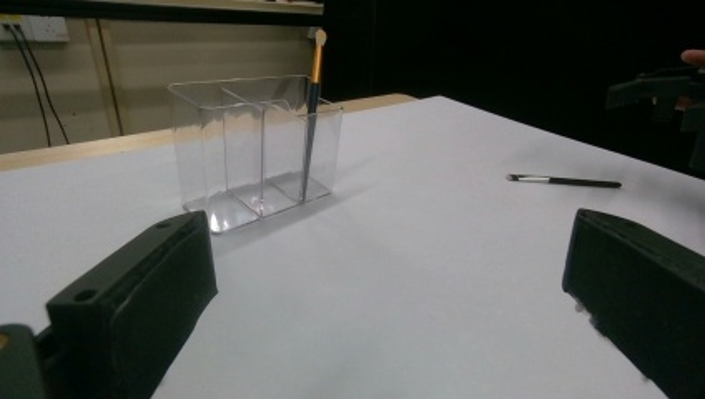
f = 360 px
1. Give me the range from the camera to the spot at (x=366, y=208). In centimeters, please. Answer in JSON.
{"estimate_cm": 34.5}
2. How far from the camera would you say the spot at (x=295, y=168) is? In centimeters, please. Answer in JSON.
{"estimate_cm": 30.7}
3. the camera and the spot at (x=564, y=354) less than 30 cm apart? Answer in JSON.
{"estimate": true}
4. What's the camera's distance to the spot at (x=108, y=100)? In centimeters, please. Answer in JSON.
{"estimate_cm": 130.9}
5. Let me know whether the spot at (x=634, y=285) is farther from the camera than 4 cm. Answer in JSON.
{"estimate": true}
